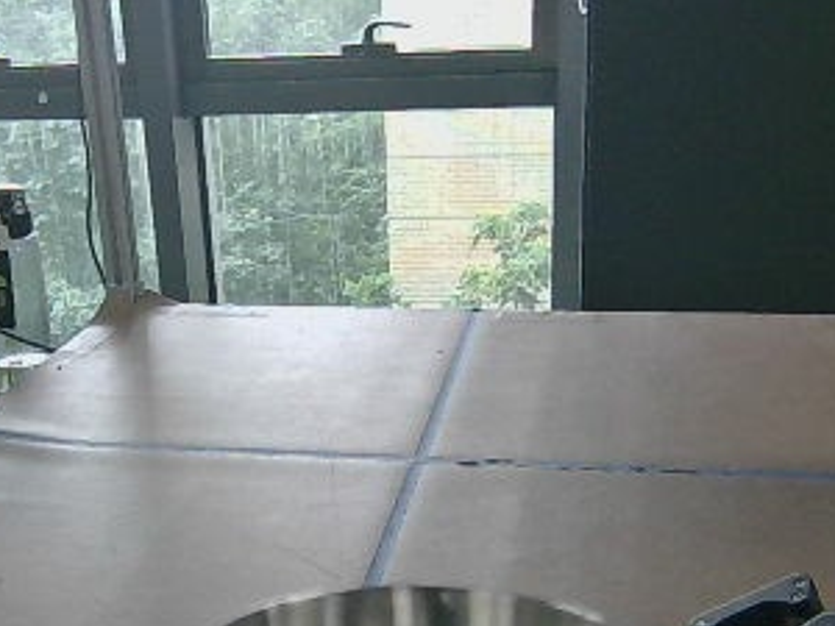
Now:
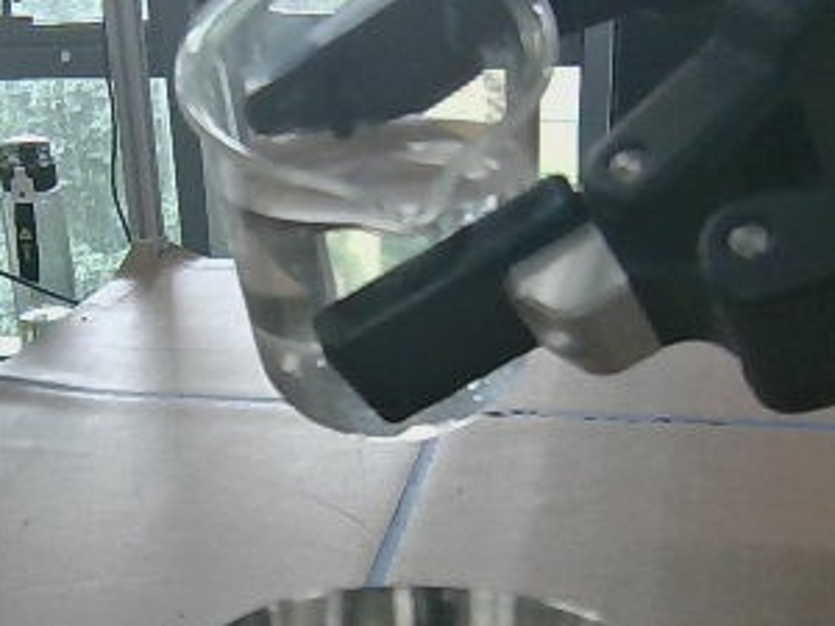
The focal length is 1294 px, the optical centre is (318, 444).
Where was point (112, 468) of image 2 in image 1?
[87, 522]
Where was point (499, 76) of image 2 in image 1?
moved
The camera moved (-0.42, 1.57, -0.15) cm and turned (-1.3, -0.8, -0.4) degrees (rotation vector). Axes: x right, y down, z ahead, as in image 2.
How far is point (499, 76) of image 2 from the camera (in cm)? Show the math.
Match in image 1: it moved, so can't triangulate
Depth by eye ≈ 18.3 cm
